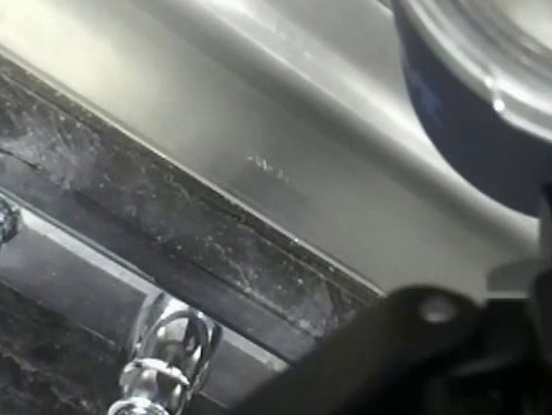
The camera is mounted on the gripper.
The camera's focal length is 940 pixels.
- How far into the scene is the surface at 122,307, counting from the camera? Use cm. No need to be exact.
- Roughly 46cm from the viewpoint.
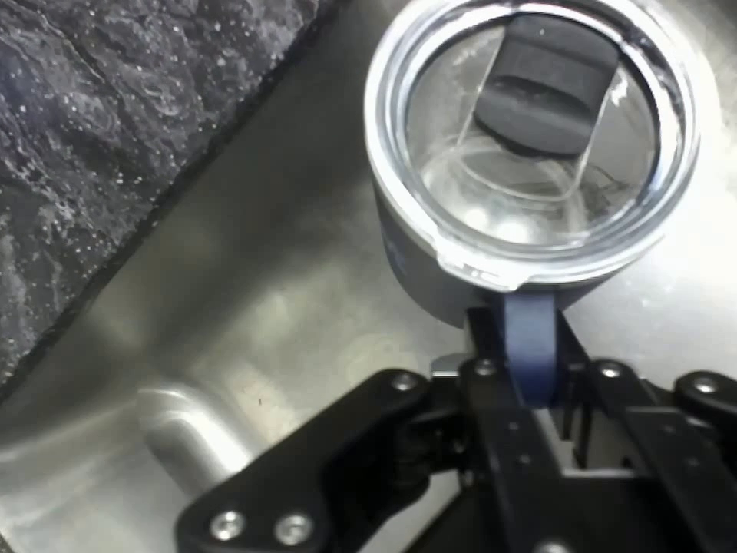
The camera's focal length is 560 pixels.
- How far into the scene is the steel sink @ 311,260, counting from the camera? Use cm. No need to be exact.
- Roughly 34cm from the viewpoint.
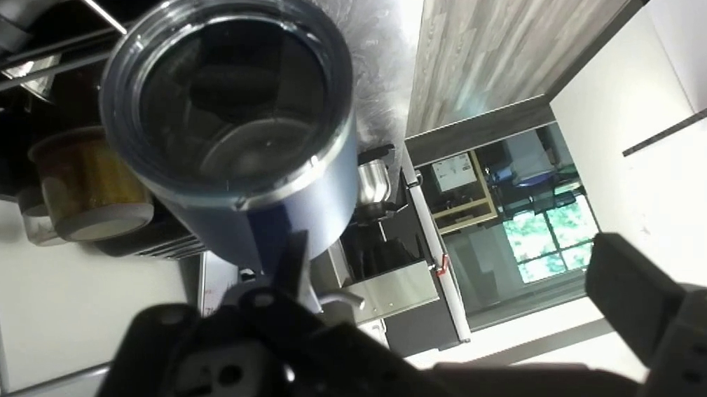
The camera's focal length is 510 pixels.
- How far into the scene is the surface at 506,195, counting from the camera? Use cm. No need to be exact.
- Roughly 602cm from the viewpoint.
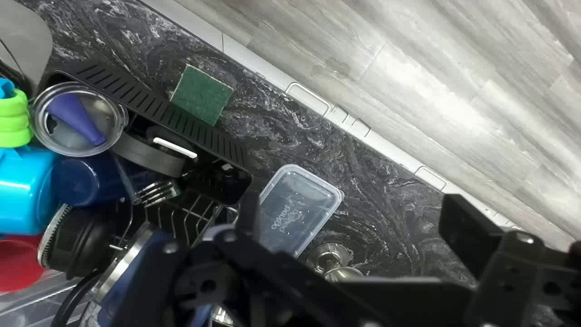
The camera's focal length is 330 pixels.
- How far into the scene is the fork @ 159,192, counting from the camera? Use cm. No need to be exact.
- Roughly 41cm from the viewpoint.
